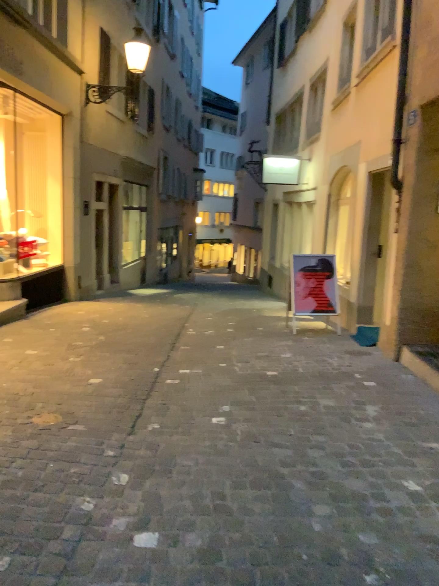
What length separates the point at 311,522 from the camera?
7.35 feet

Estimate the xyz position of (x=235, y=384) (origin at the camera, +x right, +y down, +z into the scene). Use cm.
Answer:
(15, 86, 425)

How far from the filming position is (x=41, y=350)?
4930 mm

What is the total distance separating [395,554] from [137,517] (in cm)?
113

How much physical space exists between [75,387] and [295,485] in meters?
2.10

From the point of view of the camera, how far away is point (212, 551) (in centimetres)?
200

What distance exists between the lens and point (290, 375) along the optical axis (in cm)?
452

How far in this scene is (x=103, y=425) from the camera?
3.21 metres

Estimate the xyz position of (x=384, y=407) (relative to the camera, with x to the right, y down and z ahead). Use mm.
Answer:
(1272, 928, 3723)

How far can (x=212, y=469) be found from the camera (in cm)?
270

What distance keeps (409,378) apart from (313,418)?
4.68 feet

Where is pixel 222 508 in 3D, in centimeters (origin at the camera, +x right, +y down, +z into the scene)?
(2, 106, 232)

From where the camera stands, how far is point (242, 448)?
298 centimetres

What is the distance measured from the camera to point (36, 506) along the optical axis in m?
2.28

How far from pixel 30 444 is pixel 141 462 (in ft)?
2.28

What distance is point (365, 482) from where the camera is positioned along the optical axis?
2602 millimetres
